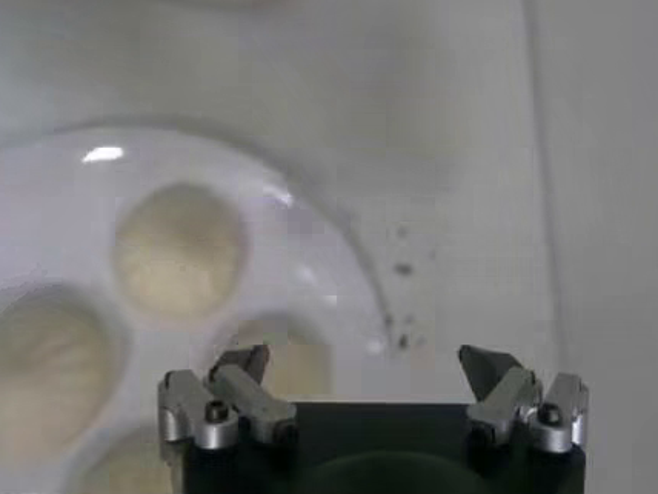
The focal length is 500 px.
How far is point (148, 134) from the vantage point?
330 mm

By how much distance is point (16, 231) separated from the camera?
0.301m

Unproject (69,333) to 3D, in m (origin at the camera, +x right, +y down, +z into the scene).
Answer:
(-0.155, 0.051, 0.305)

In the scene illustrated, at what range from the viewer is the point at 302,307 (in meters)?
0.349

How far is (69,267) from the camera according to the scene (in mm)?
311

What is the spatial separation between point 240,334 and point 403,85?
23.5cm

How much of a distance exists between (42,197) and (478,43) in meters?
0.364

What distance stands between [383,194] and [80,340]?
229 millimetres

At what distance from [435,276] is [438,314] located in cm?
2.9

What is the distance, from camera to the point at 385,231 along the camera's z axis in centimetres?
38.2

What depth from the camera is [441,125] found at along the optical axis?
1.349ft

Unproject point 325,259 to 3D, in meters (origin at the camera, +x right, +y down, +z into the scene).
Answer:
(-0.002, 0.009, 0.357)

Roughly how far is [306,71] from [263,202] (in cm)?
11.4

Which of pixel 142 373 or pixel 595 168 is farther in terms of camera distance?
pixel 595 168

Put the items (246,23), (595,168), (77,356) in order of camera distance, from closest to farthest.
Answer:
(77,356) < (246,23) < (595,168)

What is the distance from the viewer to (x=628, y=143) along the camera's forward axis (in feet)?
1.295

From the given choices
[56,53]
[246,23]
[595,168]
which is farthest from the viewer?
[595,168]

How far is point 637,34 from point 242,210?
1.119ft

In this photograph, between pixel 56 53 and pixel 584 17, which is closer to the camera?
pixel 56 53

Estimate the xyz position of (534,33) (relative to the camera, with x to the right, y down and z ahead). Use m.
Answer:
(0.191, -0.199, 0.456)

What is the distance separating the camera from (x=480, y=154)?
0.417 metres

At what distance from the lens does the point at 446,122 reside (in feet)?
1.356
